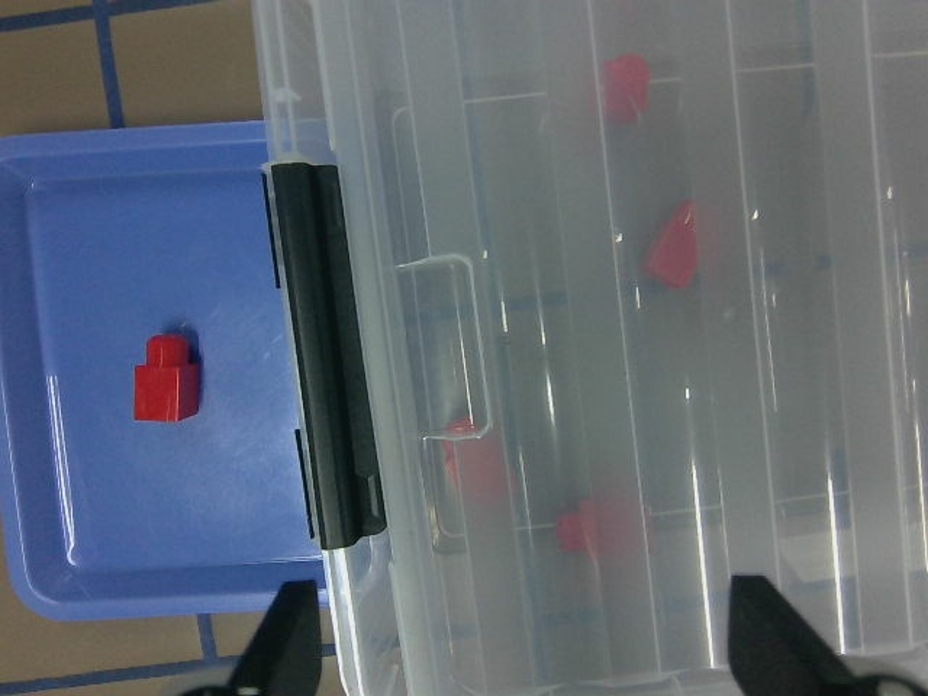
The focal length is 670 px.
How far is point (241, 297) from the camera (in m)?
0.470
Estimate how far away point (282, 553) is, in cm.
48.6
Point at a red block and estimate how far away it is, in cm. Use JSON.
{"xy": [168, 377], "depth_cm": 45.0}
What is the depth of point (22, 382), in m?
0.458
